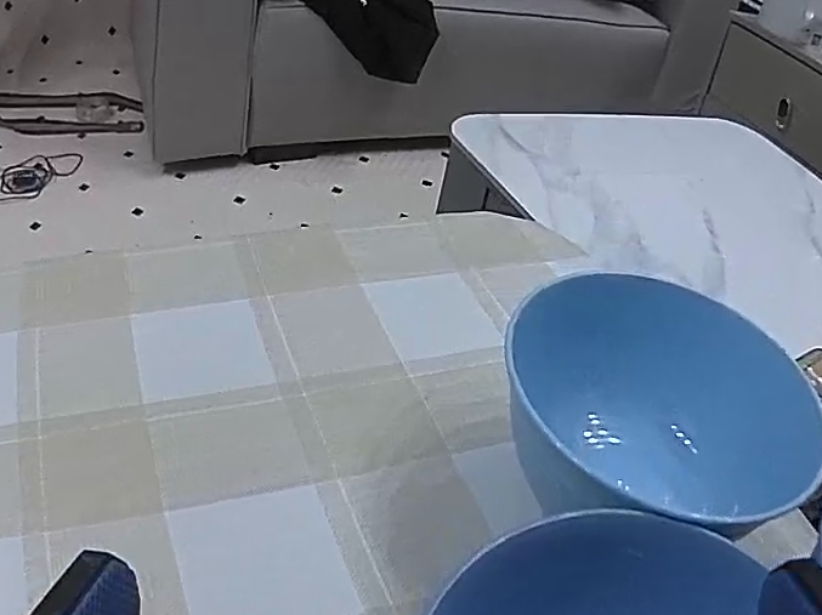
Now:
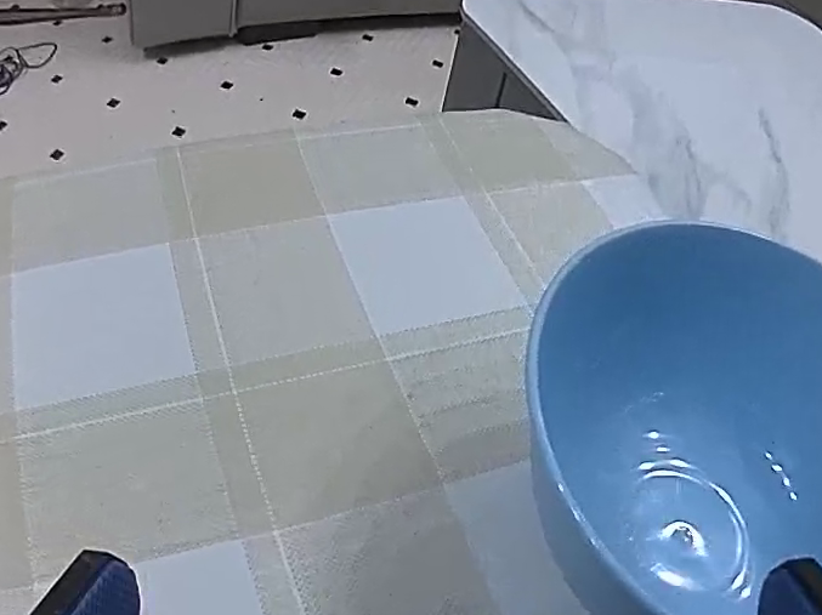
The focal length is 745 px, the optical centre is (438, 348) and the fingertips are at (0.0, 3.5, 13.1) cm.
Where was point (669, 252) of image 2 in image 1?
[603, 293]
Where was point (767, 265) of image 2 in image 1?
[680, 305]
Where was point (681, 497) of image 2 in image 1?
[617, 453]
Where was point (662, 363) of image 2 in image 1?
[607, 367]
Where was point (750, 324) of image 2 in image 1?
[668, 349]
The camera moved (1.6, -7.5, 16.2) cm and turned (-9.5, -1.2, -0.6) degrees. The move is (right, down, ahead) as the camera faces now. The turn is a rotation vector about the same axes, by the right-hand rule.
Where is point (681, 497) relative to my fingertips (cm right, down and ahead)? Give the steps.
Match in image 1: (617, 453)
Lens distortion: small
Corrected for the turn = (617, 453) rotated by (9.5, 1.2, 0.6) degrees = (631, 331)
Parallax in y = 331 - 497 = -166 px
Pixels from centre = 331 - 348 = -17 px
Depth = (focal length × move down - pixels from centre × move ahead) / parallax = (745 × (-7.5) - (-17) × 16.2) / (-166) = (-5587.5 - (-275.4)) / (-166) = -5312.1 / (-166) = 32.0 cm
Right of the camera ≈ 11.0 cm
Down from the camera ≈ 6.8 cm
Offset = (right, down, depth) - fingertips = (11.0, 6.8, 32.0) - (0.0, 3.5, 13.1) = (11.0, 3.3, 18.9) cm
Between the fingers? no
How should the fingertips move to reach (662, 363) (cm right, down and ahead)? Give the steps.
Match in image 1: (607, 367)
Lens distortion: small
Corrected for the turn = (607, 367) rotated by (9.5, 1.2, 0.6) degrees = (626, 244)
Parallax in y = 244 - 363 = -119 px
Pixels from centre = 244 - 348 = -104 px
Depth = (focal length × move down - pixels from centre × move ahead) / parallax = (745 × (-7.5) - (-104) × 16.2) / (-119) = (-5587.5 - (-1684.8)) / (-119) = -3902.7 / (-119) = 32.8 cm
Right of the camera ≈ 10.2 cm
Down from the camera ≈ 0.7 cm
Offset = (right, down, depth) - fingertips = (10.2, 0.7, 32.8) - (0.0, 3.5, 13.1) = (10.2, -2.8, 19.7) cm
Between the fingers? no
